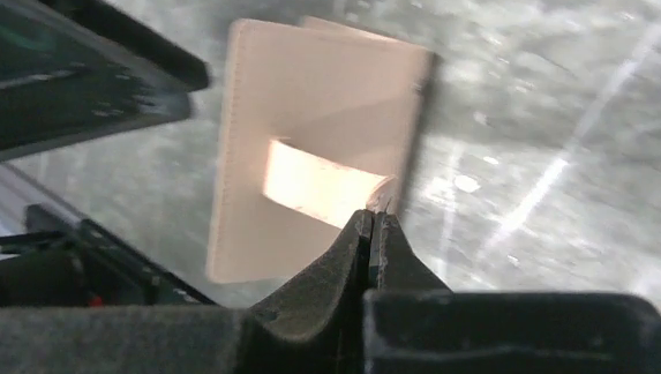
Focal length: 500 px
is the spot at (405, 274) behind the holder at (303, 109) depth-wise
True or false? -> False
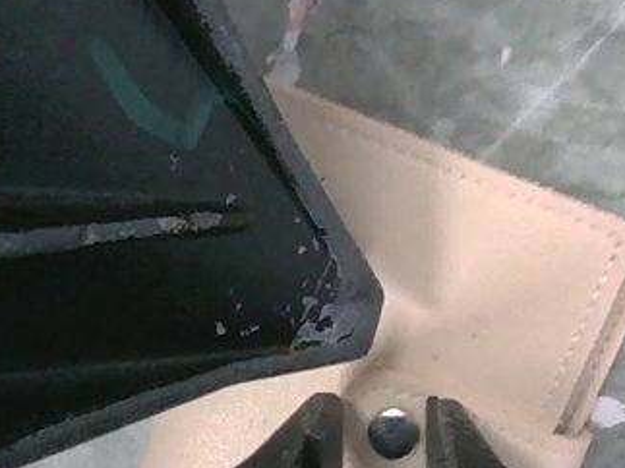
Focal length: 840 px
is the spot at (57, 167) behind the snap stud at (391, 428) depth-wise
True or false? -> False
